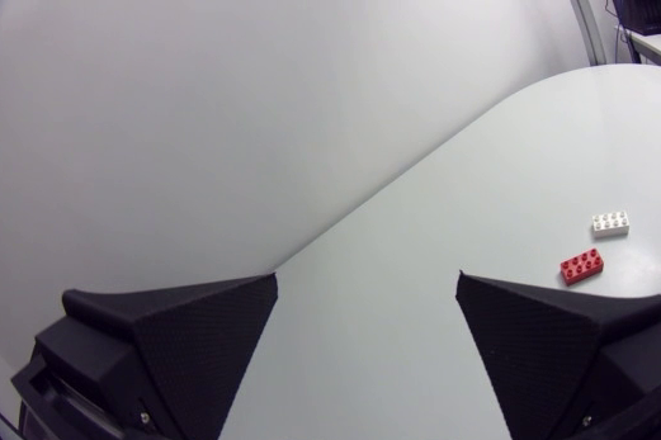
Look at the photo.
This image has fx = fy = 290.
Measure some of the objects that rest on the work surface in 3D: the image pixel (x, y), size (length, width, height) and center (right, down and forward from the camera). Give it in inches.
- red toy brick: [588, 264]; [2.6, 1.1, 0.9]; [13.4, 2.9, 11.1] in

